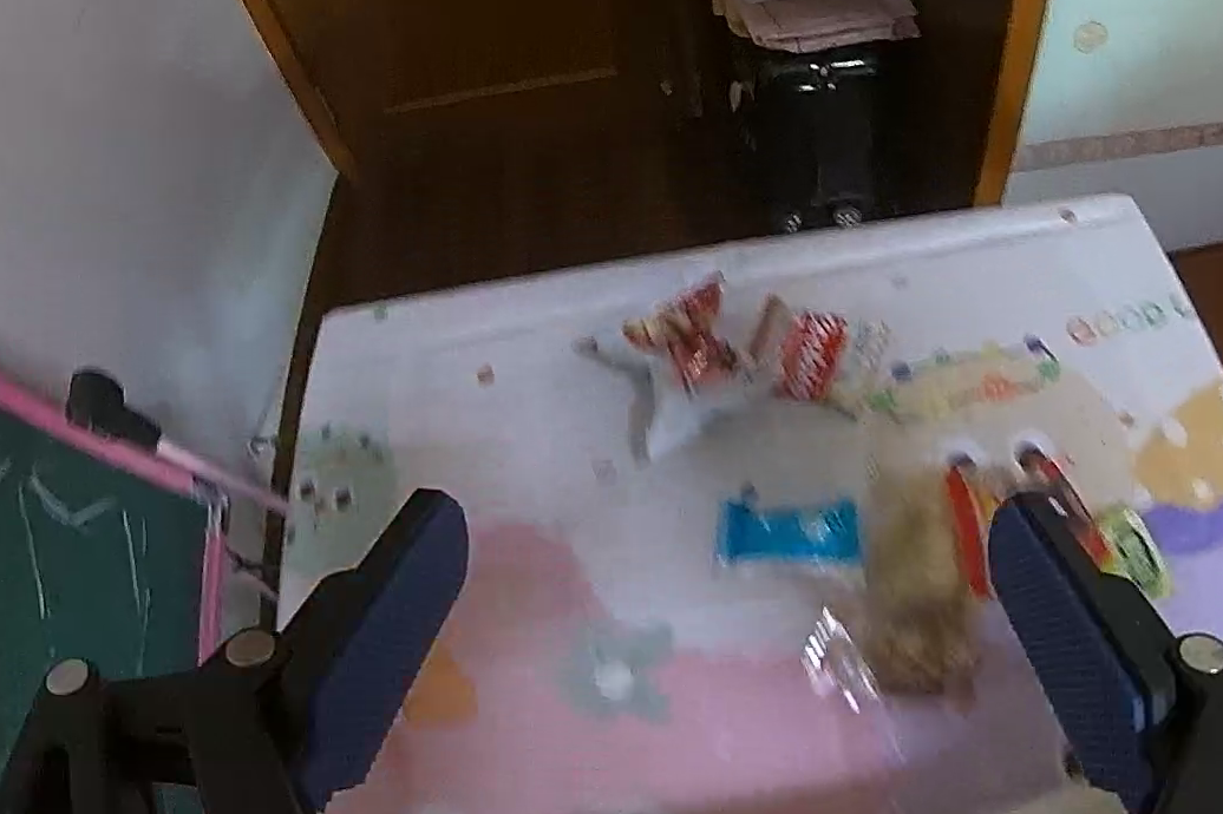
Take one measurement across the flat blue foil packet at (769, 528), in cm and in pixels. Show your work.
Actual size ~ 7.9 cm
Endpoints: (716, 528), (859, 530)
Size in pixels = sqrt((859 - 716)**2 + (530 - 528)**2) = 143 px
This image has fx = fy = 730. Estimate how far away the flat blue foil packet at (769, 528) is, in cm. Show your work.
Depth = focal length * actual size / size in pixels = 730 * 7.9 / 143 = 40.3 cm
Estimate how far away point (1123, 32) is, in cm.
81.1
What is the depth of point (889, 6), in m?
1.033
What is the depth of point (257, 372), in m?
1.128
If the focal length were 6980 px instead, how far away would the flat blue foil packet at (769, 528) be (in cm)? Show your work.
Depth = focal length * actual size / size in pixels = 6980 * 7.9 / 143 = 385.6 cm
